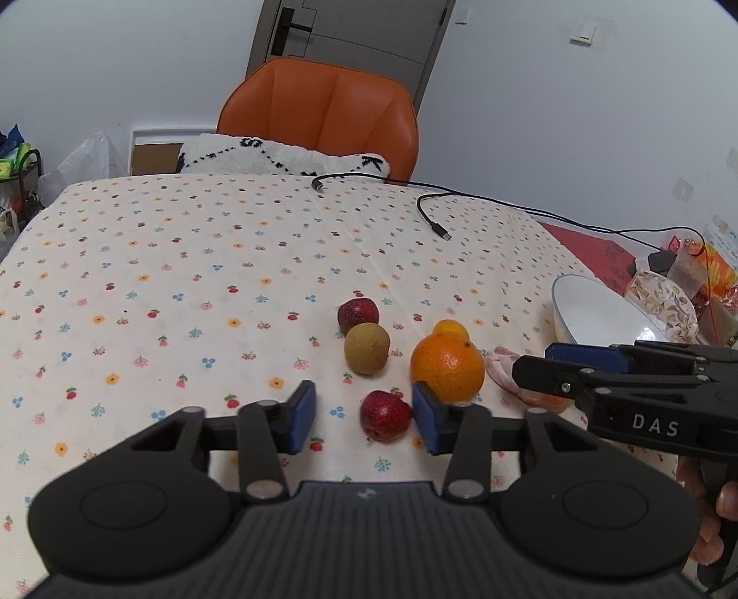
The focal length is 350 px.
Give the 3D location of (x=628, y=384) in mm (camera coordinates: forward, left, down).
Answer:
(115, -115, 34)

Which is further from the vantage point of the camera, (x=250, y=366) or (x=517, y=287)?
(x=517, y=287)

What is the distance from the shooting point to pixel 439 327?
8.56 inches

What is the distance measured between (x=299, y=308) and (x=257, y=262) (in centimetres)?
5.7

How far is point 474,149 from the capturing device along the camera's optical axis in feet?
4.176

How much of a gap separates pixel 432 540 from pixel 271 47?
1.636 metres

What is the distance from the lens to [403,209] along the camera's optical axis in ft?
1.336

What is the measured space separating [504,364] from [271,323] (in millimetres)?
149

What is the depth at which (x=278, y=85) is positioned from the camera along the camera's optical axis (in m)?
0.683

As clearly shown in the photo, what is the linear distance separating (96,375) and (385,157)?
29.22 inches

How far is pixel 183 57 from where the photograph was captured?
0.999 metres

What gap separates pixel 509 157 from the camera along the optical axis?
3.676 feet

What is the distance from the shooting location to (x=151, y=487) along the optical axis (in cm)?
5.2

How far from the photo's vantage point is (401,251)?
32.0 cm

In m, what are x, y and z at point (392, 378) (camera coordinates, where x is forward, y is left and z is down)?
(0.195, -0.015, 0.041)

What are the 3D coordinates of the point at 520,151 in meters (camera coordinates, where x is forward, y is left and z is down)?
(1.070, -0.564, -0.572)

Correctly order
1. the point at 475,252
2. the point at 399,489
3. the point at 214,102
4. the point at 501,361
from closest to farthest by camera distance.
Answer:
the point at 399,489 → the point at 501,361 → the point at 475,252 → the point at 214,102

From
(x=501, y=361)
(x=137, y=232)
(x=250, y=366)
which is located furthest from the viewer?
(x=137, y=232)

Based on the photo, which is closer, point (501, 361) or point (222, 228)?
point (501, 361)

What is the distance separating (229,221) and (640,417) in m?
0.317

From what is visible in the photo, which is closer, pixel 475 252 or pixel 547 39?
pixel 475 252

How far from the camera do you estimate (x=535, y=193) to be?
1.041 metres

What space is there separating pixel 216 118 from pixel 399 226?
4.506ft
